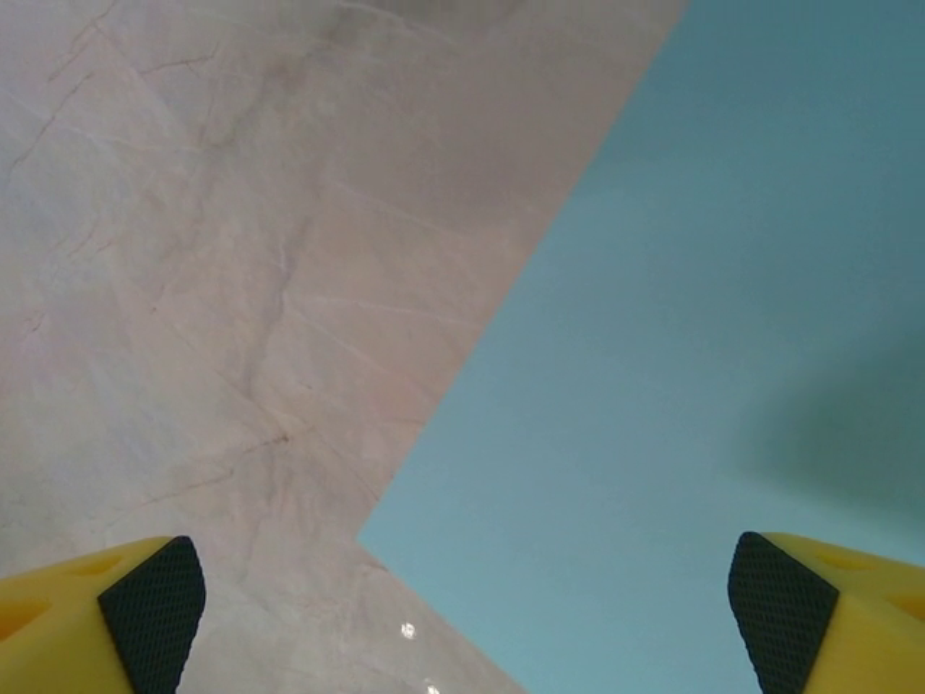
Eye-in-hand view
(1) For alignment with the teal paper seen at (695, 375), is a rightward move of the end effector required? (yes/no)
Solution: Yes
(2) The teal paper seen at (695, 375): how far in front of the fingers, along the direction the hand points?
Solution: 22 millimeters
